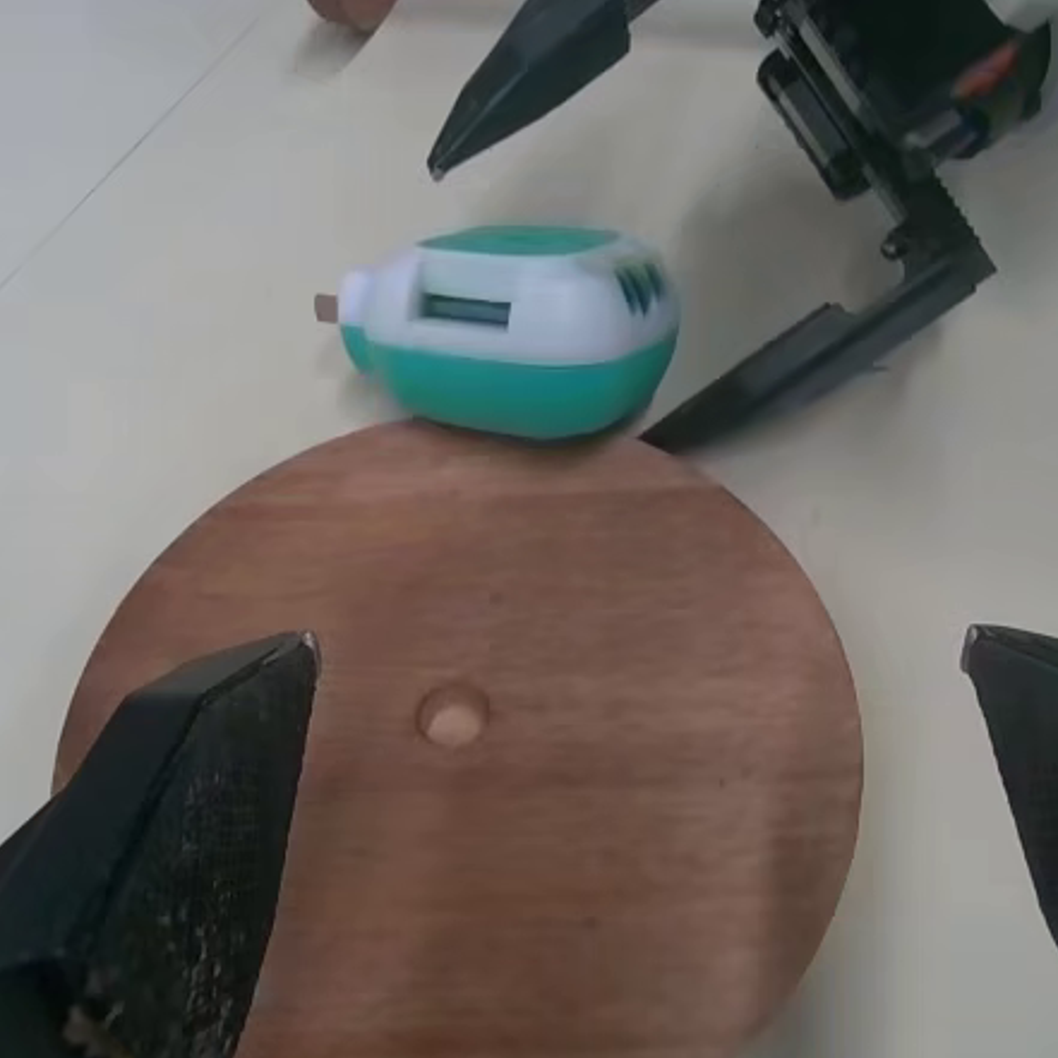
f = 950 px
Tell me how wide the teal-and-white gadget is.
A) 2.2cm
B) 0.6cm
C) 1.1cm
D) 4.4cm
D)
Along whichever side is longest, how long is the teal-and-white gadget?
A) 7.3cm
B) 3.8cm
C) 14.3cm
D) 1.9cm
A)
